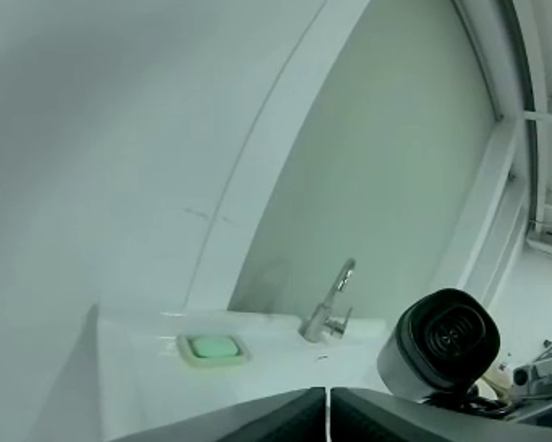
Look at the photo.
Q1. How far away from the viewer does point [499, 314] sit? Round it. Use a full sentence.
A1. The estimated depth of point [499, 314] from the camera is 3.0 m.

Q2. Looking at this photo, what's the depth of point [525, 222]? Round it. Use a full sentence.
A2. From where the picture was taken, point [525, 222] is about 2.6 m away.

Q3. how far away is point [295, 360] from the camera in this shot
Round it. Use a full sentence.
A3. The range from the camera to point [295, 360] is 0.5 m.

Q4. What's the depth of point [517, 323] in this frame? Round it. Use a full sentence.
A4. In this image, the depth of point [517, 323] is roughly 2.7 m.

